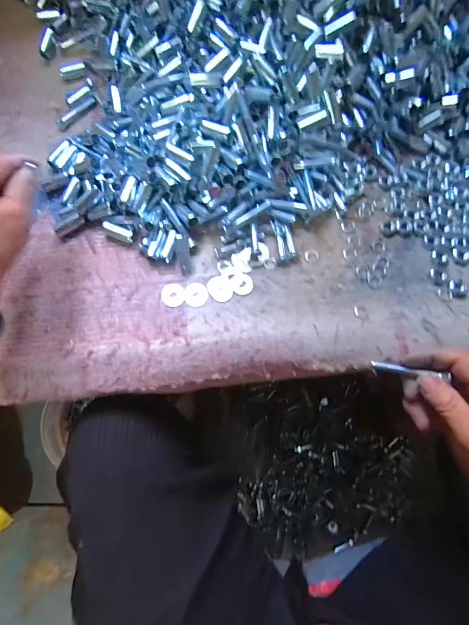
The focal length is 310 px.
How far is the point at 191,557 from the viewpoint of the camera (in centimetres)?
28.5

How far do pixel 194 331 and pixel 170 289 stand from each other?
0.056m

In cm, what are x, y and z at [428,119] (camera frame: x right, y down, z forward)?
(22.4, -22.4, 35.9)

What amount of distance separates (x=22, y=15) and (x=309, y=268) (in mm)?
518

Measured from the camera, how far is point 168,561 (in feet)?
0.899

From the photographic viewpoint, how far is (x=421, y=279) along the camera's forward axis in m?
0.323

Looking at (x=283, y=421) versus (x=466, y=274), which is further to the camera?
(x=283, y=421)

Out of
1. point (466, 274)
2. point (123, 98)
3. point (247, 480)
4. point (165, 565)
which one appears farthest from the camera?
point (247, 480)

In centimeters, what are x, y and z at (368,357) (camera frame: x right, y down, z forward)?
(12.6, 4.3, 29.1)

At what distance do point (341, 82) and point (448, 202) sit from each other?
177mm

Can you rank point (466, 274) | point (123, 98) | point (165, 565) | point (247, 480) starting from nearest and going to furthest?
point (165, 565), point (466, 274), point (123, 98), point (247, 480)

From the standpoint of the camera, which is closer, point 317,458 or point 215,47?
point 215,47

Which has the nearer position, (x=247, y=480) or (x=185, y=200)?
(x=185, y=200)

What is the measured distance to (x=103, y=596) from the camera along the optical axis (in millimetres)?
278

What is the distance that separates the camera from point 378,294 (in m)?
0.319

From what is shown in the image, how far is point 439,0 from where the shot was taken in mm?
342

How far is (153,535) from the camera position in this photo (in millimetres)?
276

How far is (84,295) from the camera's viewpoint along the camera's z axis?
0.317 meters

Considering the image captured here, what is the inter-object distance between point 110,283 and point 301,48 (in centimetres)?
32.4

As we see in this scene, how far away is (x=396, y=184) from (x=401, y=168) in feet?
0.063

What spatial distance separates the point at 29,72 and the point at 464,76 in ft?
1.769

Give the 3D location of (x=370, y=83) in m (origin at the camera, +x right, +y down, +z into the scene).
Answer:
(0.148, -0.249, 0.338)

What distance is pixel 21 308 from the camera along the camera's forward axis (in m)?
0.316
